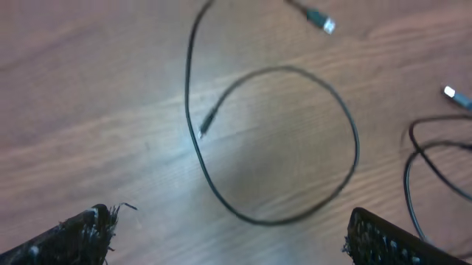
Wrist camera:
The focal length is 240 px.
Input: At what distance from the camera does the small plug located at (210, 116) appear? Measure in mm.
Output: About 304 mm
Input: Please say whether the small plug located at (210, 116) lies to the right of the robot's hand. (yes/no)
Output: No
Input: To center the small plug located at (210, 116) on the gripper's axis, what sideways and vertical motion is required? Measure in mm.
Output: 31 mm left / 38 mm down
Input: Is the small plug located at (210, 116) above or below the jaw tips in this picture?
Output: Above
